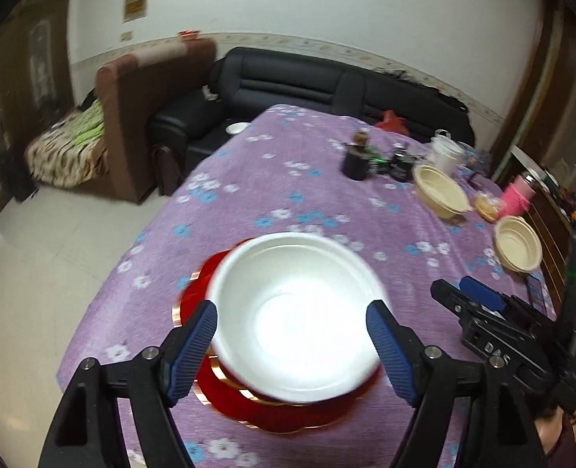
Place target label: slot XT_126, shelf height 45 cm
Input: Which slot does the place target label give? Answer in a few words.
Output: Slot XT_126
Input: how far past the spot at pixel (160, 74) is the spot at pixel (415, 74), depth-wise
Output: 27.8 centimeters
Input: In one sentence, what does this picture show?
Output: A black gripper reaches over a table with a purple flowered cloth, where a large white bowl sits on red plates near some cups and other tableware, with dark seating behind.
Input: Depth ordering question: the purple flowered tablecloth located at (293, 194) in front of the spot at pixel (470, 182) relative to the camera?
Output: yes
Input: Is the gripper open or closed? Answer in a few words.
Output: It is open.
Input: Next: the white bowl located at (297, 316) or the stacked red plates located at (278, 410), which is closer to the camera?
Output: the stacked red plates
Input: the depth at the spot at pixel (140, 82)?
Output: 87.6 centimeters
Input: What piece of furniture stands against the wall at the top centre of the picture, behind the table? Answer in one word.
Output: Sofa
